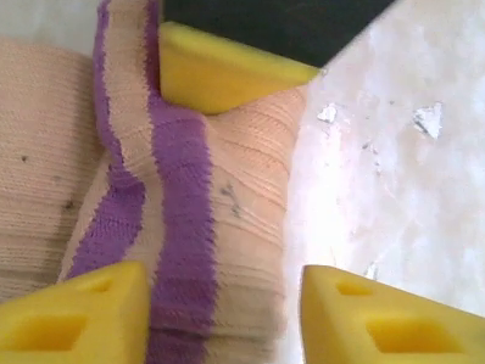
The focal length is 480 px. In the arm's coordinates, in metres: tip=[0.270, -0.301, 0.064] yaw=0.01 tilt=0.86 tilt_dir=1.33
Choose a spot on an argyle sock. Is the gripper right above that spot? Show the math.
Argyle sock: at (187, 195)
Spot straight below the gripper: (219, 288)
Offset right in the picture ≈ -0.006 m
Offset up in the picture ≈ 0.020 m
Picture right, in the arm's axes = (cos(yaw), sin(yaw)) = (cos(0.01), sin(0.01)) = (1.000, 0.010)
Picture up, in the arm's axes = (-sin(yaw), cos(yaw)) = (-0.010, 1.000)
Move = offset right × picture right + offset up × picture up = -0.006 × (1.000, 0.010) + 0.020 × (-0.010, 1.000) = (-0.006, 0.020) m
New position = tip + move = (0.270, -0.301) + (-0.006, 0.020) = (0.264, -0.281) m
Distance to move = √((-0.006)² + 0.020²) = 0.021 m
Lined up (within 0.02 m)? 0.021 ≥ 0.02, so no
